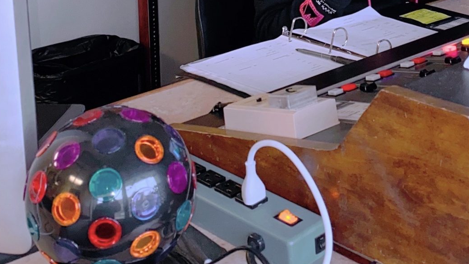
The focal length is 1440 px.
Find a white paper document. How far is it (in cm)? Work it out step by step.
Pixel: (297, 64)
Endpoints: (182, 70), (432, 30)
Size in the image = √((432 - 182)² + (70 - 30)²) = 253 px
True size ≈ 47.7 cm
Distance = focal length × true size / size in the image = 1440 × 47.7 / 253 = 271.5 cm
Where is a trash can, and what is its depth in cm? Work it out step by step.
Pixel: (89, 70)
Endpoints: (34, 76), (145, 64)
Size in the image = √((145 - 34)² + (76 - 64)²) = 112 px
True size ≈ 30.7 cm
Distance = focal length × true size / size in the image = 1440 × 30.7 / 112 = 394.7 cm
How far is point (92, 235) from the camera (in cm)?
183.4
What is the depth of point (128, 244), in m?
1.846
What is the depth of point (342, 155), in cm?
205.3
